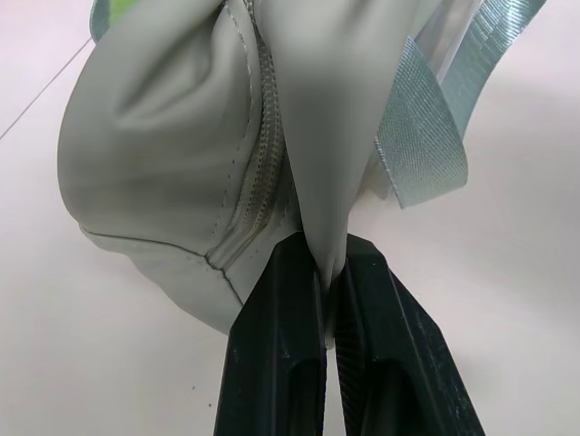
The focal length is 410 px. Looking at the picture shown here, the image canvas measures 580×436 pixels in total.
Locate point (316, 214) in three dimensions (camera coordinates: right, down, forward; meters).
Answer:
(0.005, -0.001, 0.075)

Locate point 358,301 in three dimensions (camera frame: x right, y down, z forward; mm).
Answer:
(11, 14, 68)

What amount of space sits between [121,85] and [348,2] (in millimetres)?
46

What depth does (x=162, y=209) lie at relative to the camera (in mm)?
98

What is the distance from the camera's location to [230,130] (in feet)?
0.288

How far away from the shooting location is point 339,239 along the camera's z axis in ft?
0.247

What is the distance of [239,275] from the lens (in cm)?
11.0

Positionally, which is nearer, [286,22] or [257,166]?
[286,22]

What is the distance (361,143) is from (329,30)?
0.019 meters

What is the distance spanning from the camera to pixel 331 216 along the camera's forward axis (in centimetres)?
7.4

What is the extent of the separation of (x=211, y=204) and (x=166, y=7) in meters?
0.043

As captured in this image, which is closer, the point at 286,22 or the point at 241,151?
the point at 286,22

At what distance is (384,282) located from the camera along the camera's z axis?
0.070 metres

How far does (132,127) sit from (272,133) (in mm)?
29

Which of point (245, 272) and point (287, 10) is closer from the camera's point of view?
point (287, 10)

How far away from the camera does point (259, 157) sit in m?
0.090

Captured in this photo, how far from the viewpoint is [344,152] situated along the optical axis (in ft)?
0.224

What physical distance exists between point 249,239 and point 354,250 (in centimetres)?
3.6

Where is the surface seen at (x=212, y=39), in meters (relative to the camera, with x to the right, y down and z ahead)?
(-0.016, -0.037, 0.084)

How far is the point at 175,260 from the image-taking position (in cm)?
11.2
